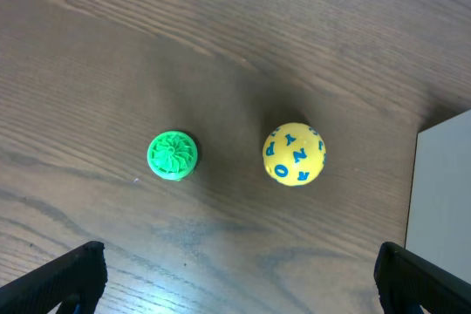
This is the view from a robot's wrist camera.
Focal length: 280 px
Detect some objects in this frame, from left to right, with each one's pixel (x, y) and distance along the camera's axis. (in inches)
green round plastic object: [173, 155]; 11.5 in
yellow ball: [294, 153]; 10.5 in

